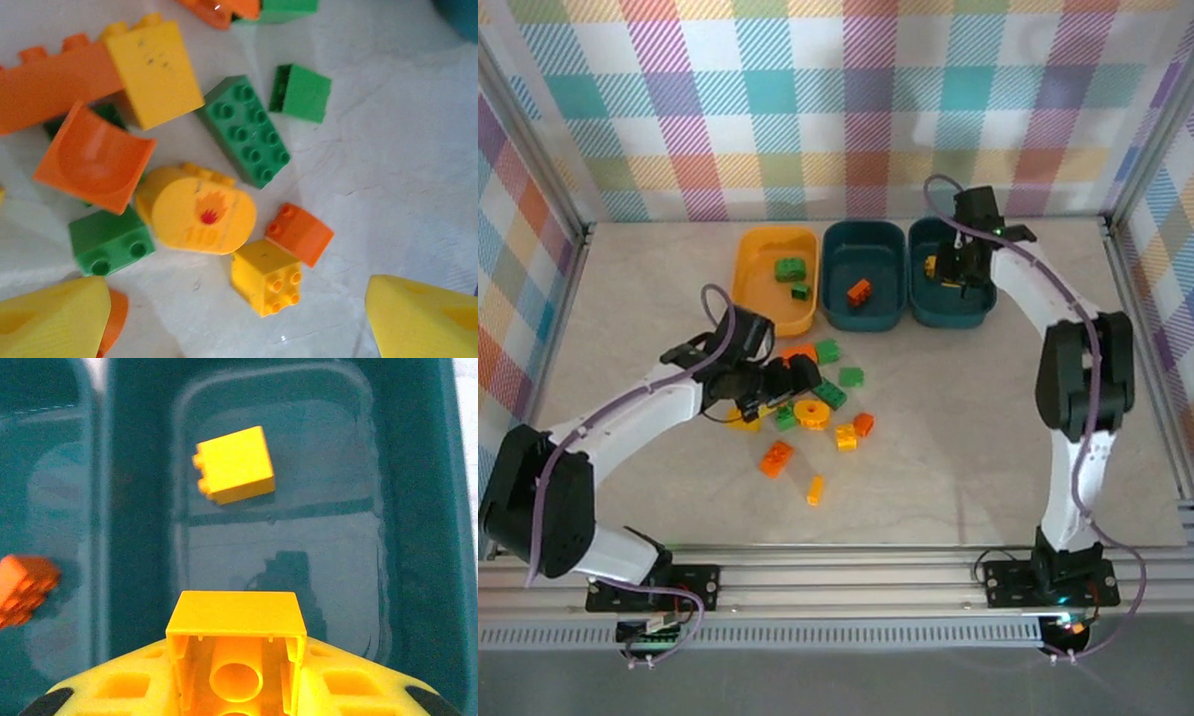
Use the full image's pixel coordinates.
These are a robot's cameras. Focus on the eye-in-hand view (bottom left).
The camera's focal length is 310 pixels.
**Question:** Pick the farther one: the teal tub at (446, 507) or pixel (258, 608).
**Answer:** Farther: the teal tub at (446, 507)

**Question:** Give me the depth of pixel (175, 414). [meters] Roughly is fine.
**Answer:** 0.21 meters, roughly.

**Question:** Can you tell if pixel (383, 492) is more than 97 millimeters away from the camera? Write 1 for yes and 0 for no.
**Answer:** 1

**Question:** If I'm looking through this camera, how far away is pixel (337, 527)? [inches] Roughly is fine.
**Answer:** Approximately 8 inches.

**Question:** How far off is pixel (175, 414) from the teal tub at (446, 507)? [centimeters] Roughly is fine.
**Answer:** ~17 centimeters

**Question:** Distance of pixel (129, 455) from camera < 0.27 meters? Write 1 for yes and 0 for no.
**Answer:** 1

